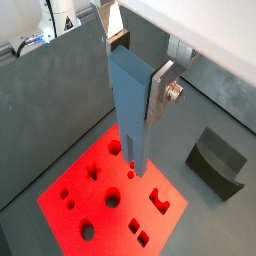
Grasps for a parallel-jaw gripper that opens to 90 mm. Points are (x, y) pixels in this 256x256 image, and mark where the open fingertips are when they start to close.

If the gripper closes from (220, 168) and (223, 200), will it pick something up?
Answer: Yes

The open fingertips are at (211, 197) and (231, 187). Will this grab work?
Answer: No

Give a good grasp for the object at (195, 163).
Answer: [[210, 189], [218, 169]]

